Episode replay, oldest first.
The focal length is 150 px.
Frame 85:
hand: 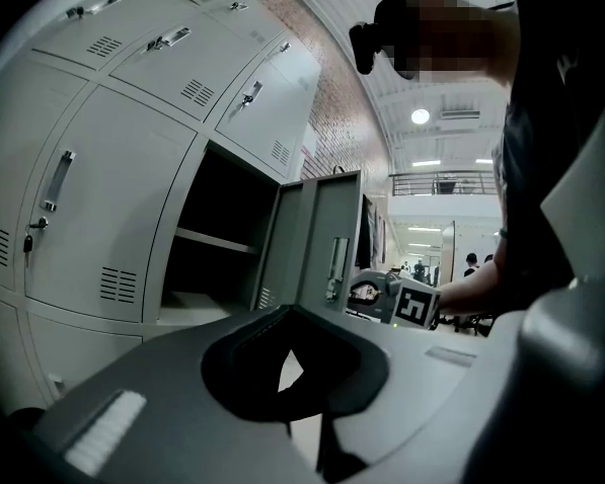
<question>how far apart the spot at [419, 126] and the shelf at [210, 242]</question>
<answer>roughly 5.67 m</answer>
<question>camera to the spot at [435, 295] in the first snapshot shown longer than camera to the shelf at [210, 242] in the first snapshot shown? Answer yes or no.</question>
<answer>no</answer>
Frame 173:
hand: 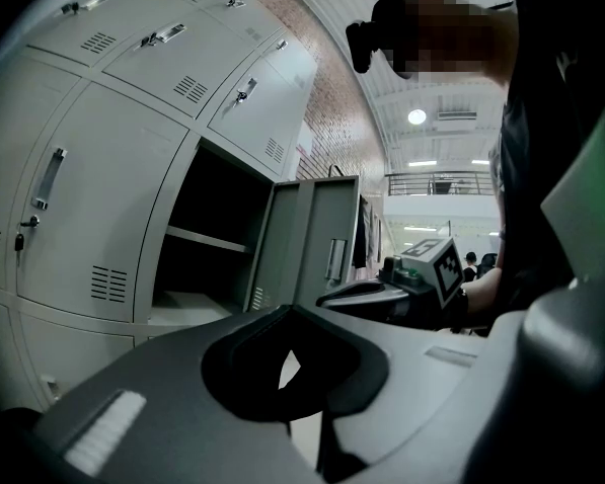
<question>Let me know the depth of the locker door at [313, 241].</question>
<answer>Its depth is about 0.37 m.</answer>
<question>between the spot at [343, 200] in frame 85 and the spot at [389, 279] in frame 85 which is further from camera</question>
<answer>The spot at [343, 200] in frame 85, I'd say.</answer>
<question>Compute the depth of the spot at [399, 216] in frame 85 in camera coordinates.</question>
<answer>Approximately 4.00 m.</answer>
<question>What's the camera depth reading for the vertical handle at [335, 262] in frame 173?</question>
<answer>About 0.33 m.</answer>
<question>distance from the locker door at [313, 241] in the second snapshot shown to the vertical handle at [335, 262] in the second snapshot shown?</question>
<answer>It's about 0.07 m.</answer>
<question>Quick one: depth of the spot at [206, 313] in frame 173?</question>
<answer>Roughly 0.37 m.</answer>
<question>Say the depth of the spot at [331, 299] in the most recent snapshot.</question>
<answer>Somewhere near 0.17 m.</answer>
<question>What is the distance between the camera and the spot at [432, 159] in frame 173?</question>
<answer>Approximately 3.48 m.</answer>
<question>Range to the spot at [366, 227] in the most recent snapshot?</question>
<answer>1.33 m, roughly.</answer>
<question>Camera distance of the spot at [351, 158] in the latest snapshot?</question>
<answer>2.26 m.</answer>
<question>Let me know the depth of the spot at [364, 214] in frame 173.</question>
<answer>1.29 m.</answer>
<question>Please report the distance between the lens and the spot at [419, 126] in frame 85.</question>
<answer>3.14 m.</answer>
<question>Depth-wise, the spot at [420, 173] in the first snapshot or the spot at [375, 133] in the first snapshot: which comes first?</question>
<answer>The spot at [375, 133] in the first snapshot is closer to the camera.</answer>
